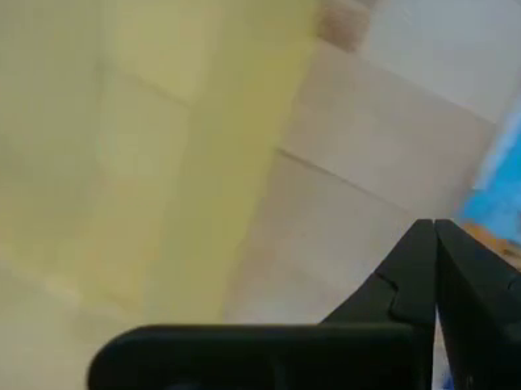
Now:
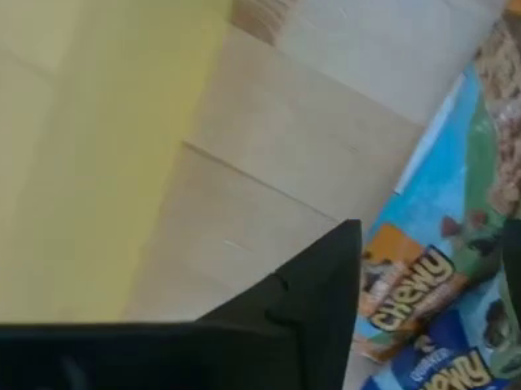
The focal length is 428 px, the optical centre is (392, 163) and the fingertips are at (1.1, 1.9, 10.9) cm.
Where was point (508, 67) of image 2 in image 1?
out of view
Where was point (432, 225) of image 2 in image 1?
[513, 221]
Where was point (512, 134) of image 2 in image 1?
out of view
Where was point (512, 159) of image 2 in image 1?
out of view
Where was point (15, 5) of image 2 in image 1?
[136, 33]
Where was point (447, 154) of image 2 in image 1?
out of view
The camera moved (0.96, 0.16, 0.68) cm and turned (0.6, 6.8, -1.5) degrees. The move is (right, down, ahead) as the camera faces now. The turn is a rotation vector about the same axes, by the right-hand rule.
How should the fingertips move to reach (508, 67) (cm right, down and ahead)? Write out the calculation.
Match in image 1: out of view, so can't triangulate
Estimated depth ≈ 13.3 cm
Right of the camera = (x − centre x) × depth ÷ focal length = (508 − 392) × 13.3 ÷ 428 = 3.6 cm
Down from the camera = (y − centre y) × depth ÷ focal length = (67 − 163) × 13.3 ÷ 428 = -3.0 cm
From the fingertips = (right, down, depth) − fingertips = (3.6, -3.0, 13.3) − (1.1, 1.9, 10.9) = (2.5, -4.9, 2.4) cm
If I closed now, would that point be between the fingertips? no
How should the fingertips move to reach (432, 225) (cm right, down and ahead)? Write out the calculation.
Match in image 1: (513, 221)
Lens distortion: small
Corrected for the turn = (513, 221) rotated by (-0.6, -6.8, 1.5) degrees = (458, 226)
Parallax in x = 458 − 432 = 26 px
Pixels from centre = 458 − 392 = 66 px
Depth = (focal length × move right − pixels from centre × move ahead) ÷ parallax = (428 × 0.96 − 66 × 0.68) ÷ 26 = (410.88 − 44.88) ÷ 26 = 366 ÷ 26 = 14.1 cm
Right of the camera = (x − centre x) × depth ÷ focal length = (432 − 392) × 14.1 ÷ 428 = 1.3 cm
Down from the camera = (y − centre y) × depth ÷ focal length = (225 − 163) × 14.1 ÷ 428 = 2.0 cm
From the fingertips = (right, down, depth) − fingertips = (1.3, 2.0, 14.1) − (1.1, 1.9, 10.9) = (0.2, 0.1, 3.2) cm
If I closed now, would that point be between the fingertips? no
